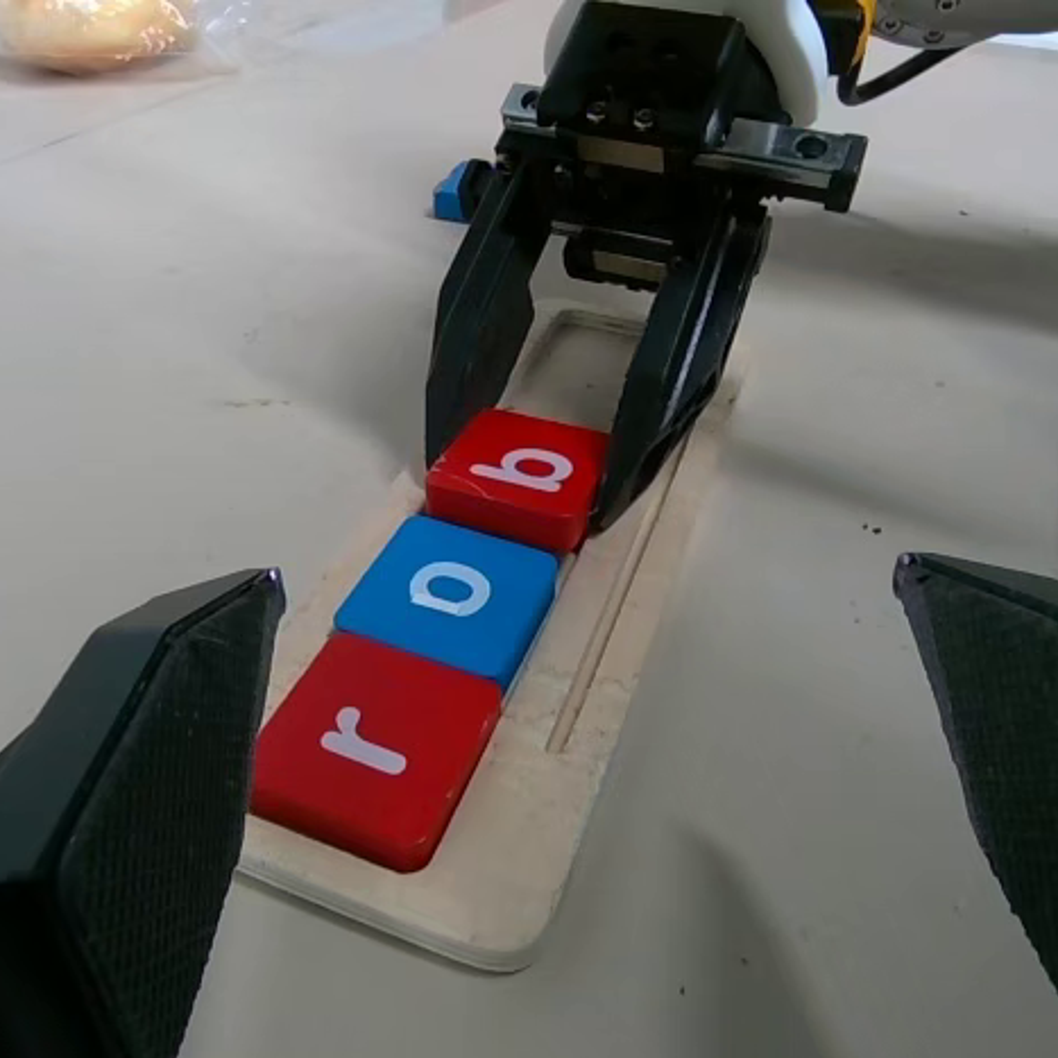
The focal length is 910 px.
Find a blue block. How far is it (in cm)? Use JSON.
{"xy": [461, 599], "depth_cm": 13.9}
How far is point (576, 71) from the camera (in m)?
0.176
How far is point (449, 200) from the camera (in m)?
0.262
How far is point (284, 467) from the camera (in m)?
0.178
